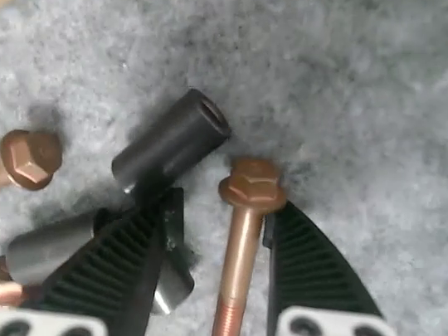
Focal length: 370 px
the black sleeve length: 37 millimetres
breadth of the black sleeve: 18 millimetres
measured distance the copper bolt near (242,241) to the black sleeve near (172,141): 38 millimetres
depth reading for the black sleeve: 106 millimetres
